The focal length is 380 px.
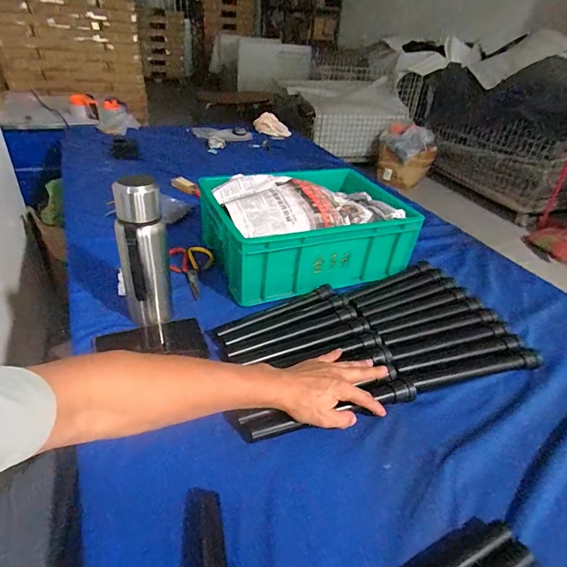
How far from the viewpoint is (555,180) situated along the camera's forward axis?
2353mm

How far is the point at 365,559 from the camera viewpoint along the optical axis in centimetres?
39.4

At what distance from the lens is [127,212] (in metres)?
0.53

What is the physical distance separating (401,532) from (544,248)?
243.9cm

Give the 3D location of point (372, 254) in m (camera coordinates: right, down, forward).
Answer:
(0.181, -0.058, 0.771)

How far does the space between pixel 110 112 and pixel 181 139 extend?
33.4 centimetres

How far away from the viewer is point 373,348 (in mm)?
616

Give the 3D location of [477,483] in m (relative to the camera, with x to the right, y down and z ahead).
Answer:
(0.237, 0.244, 0.465)

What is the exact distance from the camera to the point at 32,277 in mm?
1295

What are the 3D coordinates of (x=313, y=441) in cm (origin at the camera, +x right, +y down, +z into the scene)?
(3.9, 20.5, 49.3)

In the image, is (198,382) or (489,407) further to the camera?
(489,407)

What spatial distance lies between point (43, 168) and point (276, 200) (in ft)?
4.29

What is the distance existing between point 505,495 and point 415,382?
0.564 feet

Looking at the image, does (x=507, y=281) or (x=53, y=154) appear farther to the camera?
(x=53, y=154)

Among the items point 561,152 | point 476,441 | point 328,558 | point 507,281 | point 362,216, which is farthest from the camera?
point 561,152

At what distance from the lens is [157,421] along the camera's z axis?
0.38 meters

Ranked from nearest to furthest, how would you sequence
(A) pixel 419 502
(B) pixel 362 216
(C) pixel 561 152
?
(A) pixel 419 502
(B) pixel 362 216
(C) pixel 561 152

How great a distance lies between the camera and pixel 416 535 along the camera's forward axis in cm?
41.4

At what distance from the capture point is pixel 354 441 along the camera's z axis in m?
0.50

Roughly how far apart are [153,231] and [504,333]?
0.61m

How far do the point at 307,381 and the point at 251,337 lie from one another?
0.16 metres

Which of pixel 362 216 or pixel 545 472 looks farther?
pixel 362 216

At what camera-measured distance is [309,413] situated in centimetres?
47.2
